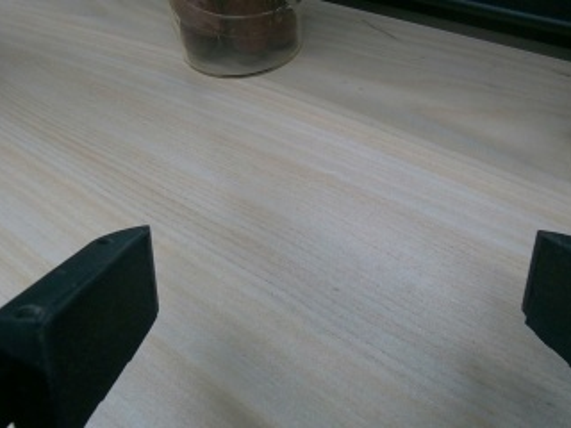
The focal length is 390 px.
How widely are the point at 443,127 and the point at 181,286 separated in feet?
0.407

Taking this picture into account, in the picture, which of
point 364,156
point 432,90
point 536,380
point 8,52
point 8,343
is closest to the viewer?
point 8,343

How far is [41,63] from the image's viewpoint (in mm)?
220

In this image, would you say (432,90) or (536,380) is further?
(432,90)

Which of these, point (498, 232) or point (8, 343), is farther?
point (498, 232)

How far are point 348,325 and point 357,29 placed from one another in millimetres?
172

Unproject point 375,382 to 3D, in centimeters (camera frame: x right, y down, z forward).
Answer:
(2.5, 4.6, 10.6)

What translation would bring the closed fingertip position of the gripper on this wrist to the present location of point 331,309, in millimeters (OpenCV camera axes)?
(0, 23, 8)

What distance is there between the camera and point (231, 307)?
123mm

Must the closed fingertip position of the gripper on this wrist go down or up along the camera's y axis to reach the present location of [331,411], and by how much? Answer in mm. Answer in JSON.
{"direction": "down", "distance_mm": 46}

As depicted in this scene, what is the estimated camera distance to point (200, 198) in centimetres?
15.1

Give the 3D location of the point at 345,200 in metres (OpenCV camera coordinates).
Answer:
(0.022, -0.005, 0.144)

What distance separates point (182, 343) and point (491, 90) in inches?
6.69

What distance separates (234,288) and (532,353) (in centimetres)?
9.0

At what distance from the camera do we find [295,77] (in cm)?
19.3

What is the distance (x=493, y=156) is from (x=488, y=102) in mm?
35

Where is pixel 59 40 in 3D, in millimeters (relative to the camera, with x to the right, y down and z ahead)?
(-133, -103, 234)

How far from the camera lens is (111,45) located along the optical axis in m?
0.226

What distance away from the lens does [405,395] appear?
103mm

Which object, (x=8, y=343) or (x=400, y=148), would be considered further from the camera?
(x=400, y=148)

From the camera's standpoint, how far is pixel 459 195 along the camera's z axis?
0.141 m

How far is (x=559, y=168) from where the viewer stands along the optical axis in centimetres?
14.5

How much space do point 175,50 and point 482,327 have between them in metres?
0.202

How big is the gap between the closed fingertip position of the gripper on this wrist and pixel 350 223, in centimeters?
2.8

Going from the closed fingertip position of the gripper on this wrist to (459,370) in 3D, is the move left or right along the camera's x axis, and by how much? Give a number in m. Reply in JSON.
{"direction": "right", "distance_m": 0.034}

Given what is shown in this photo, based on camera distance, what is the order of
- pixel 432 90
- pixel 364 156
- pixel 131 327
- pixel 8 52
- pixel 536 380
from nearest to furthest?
pixel 131 327
pixel 536 380
pixel 364 156
pixel 432 90
pixel 8 52

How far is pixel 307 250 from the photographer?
0.133 meters
